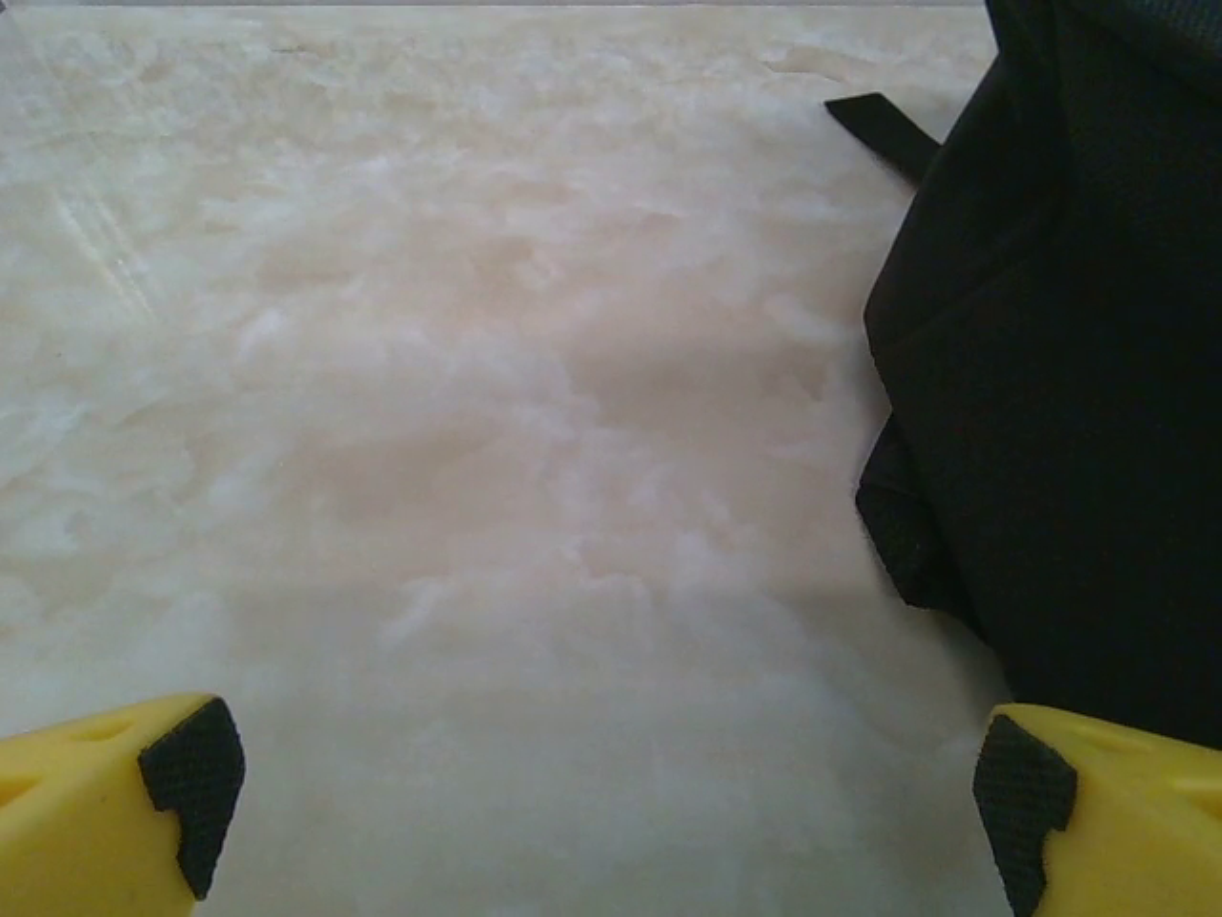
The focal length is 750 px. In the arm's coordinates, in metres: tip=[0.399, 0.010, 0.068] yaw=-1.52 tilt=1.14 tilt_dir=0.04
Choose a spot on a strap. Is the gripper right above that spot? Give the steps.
Strap: pixel (883, 123)
Where the gripper would land: (593, 844)
Error right in the image: about 0.107 m
Error up in the image: about 0.249 m
Image right, in the arm's axes = (cos(yaw), sin(yaw)) = (cos(-1.52), sin(-1.52)) = (0.051, -0.999)
Image up, in the arm's axes = (-sin(yaw), cos(yaw)) = (0.999, 0.051)
Move = error right * image right + error up * image up = 0.107 * (0.051, -0.999) + 0.249 * (0.999, 0.051) = (0.254, -0.094) m
Goal = tip + move = (0.399, 0.010) + (0.254, -0.094) = (0.653, -0.084) m
Length of the move = sqrt(0.254^2 + (-0.094)^2) = 0.271 m
Lined up (within 0.02 m)? 0.271 >= 0.02, so no
